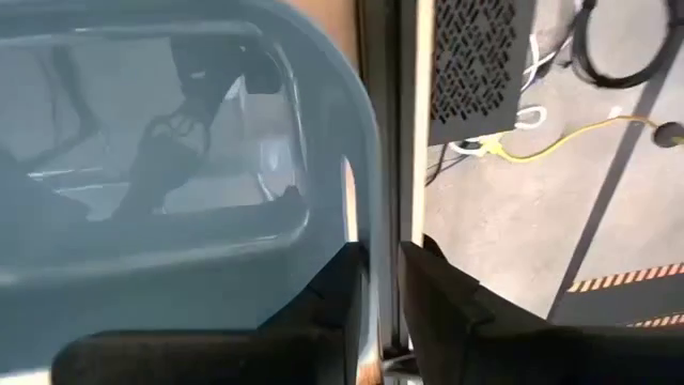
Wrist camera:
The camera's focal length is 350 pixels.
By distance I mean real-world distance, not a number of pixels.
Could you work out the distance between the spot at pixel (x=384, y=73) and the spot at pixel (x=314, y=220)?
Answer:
about 8.3 cm
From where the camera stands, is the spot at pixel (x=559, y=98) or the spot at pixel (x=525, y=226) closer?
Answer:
the spot at pixel (x=559, y=98)
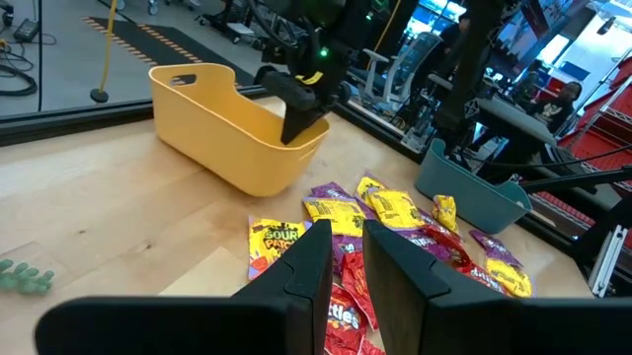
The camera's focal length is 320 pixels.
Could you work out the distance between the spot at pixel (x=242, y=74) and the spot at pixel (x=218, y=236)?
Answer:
about 330.3 cm
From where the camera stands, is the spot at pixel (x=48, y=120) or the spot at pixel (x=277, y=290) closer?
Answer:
the spot at pixel (x=277, y=290)
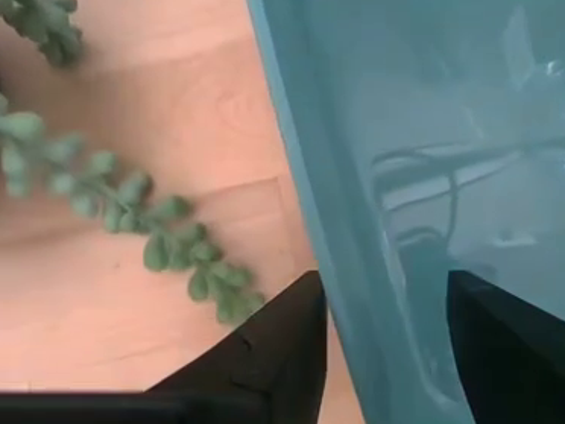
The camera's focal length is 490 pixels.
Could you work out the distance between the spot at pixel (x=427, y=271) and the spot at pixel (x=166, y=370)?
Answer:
about 9.1 cm
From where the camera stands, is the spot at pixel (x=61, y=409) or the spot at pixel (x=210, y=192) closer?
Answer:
the spot at pixel (x=61, y=409)
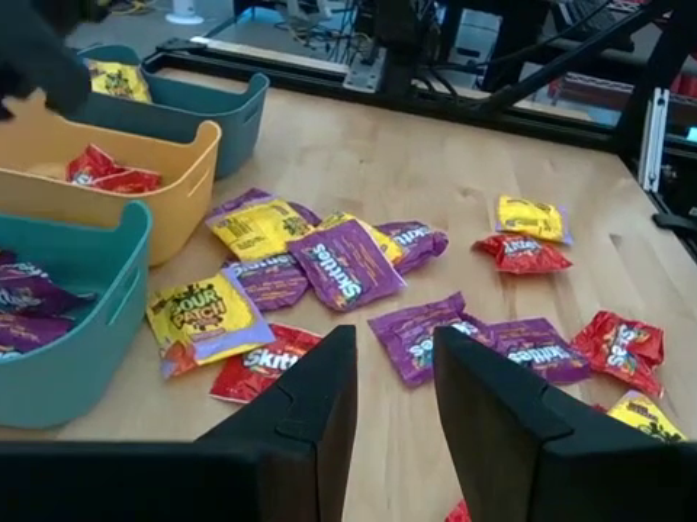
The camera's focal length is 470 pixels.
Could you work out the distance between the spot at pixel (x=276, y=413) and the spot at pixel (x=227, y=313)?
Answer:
about 28.9 cm
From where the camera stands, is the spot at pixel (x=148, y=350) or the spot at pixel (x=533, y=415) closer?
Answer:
the spot at pixel (x=533, y=415)
